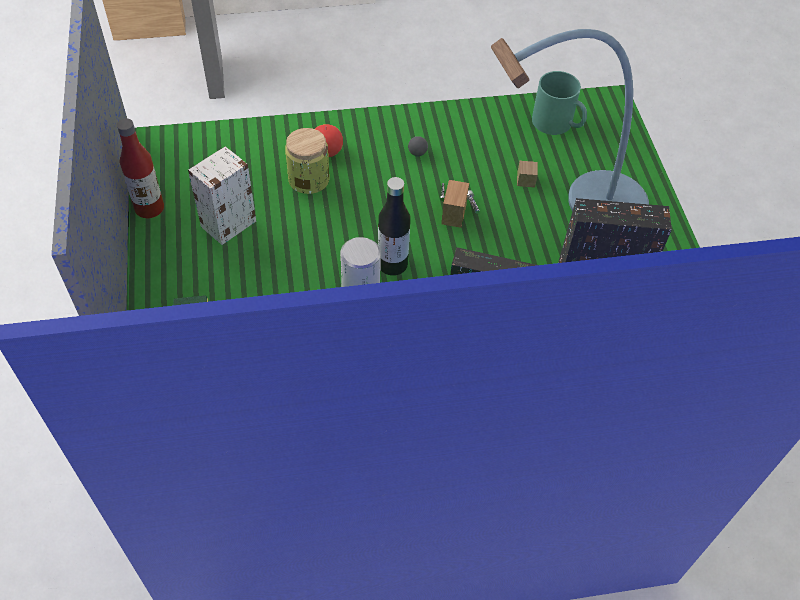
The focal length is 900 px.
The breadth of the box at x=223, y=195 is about 0.4 feet.
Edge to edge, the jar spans 0.3 feet.
